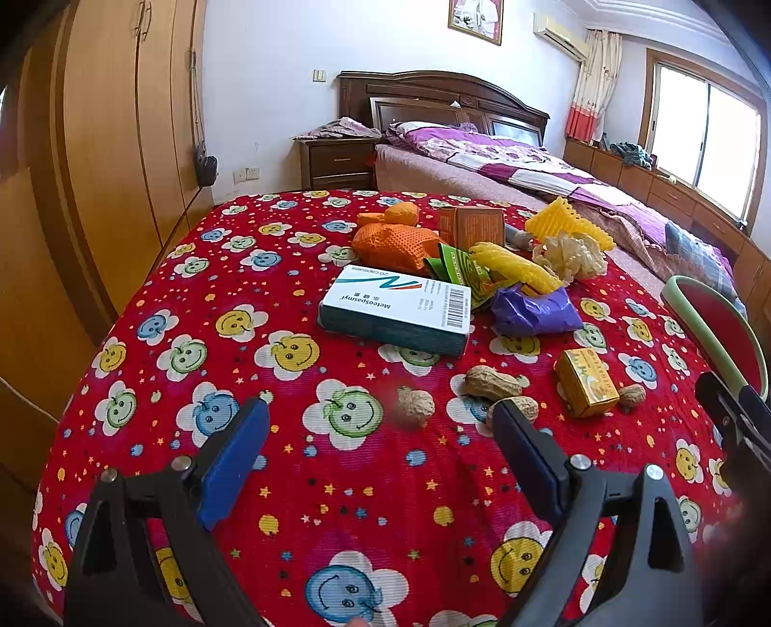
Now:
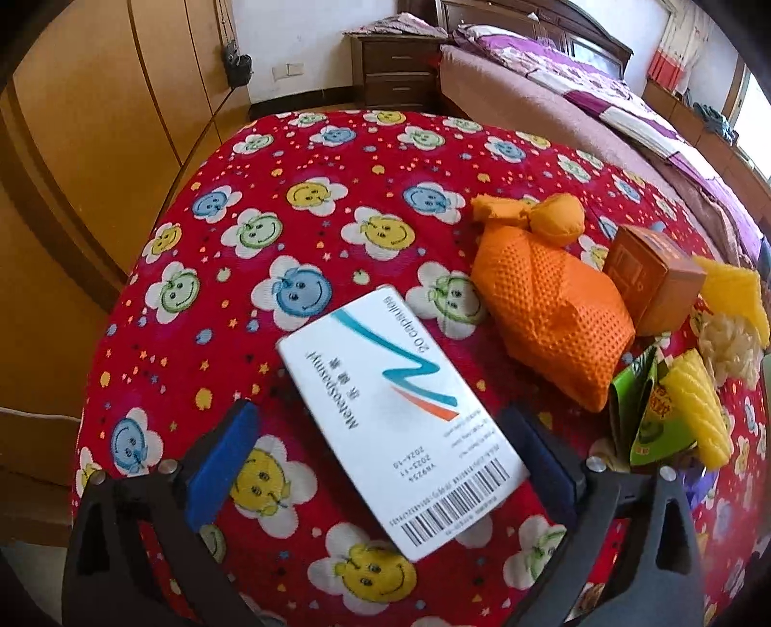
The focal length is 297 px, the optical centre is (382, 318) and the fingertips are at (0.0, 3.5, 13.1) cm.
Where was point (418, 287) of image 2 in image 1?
[325, 253]
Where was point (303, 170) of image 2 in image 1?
[267, 220]
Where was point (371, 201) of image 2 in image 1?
[304, 229]
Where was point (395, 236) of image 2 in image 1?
[315, 239]
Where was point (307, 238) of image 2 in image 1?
[270, 243]
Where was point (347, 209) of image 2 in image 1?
[291, 232]
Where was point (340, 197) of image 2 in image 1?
[287, 229]
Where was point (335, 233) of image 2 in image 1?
[284, 240]
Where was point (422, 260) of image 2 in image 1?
[328, 245]
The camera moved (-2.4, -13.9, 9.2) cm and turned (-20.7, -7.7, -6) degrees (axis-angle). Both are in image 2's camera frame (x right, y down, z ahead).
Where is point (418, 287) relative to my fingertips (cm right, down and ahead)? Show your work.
In image 1: (325, 253)
Lens distortion: small
With the camera's turn undone = (325, 253) rotated by (20.7, 7.7, 6) degrees = (374, 122)
Shift in y = 122 - 287 = -165 px
Pixels from centre = 122 - 318 = -196 px
Depth = (focal length * move down - pixels from centre * move ahead) / shift = (297 * (-13.9) - (-196) * 9.2) / (-165) = (-4128.3 - (-1803.2)) / (-165) = -2325.1 / (-165) = 14.1 cm
Right of the camera = (x - centre x) * depth / focal length = (418 - 382) * 14.1 / 297 = 1.7 cm
Down from the camera = (y - centre y) * depth / focal length = (287 - 318) * 14.1 / 297 = -1.5 cm
Offset = (right, down, depth) - fingertips = (1.7, -1.5, 14.1) - (0.0, 3.5, 13.1) = (1.7, -5.0, 1.0) cm
Would the fingertips close on that exact spot? no
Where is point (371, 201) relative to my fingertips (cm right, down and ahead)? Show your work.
In image 1: (304, 229)
Lens distortion: small
With the camera's turn undone = (304, 229) rotated by (20.7, 7.7, 6) degrees = (352, 88)
Shift in y = 88 - 201 = -113 px
Pixels from centre = 88 - 318 = -230 px
Depth = (focal length * move down - pixels from centre * move ahead) / shift = (297 * (-13.9) - (-230) * 9.2) / (-113) = (-4128.3 - (-2116)) / (-113) = -2012.3 / (-113) = 17.8 cm
Right of the camera ≈ -0.7 cm
Down from the camera ≈ -7.4 cm
Offset = (right, down, depth) - fingertips = (-0.7, -7.4, 17.8) - (0.0, 3.5, 13.1) = (-0.7, -10.9, 4.7) cm
Would the fingertips close on that exact spot? no
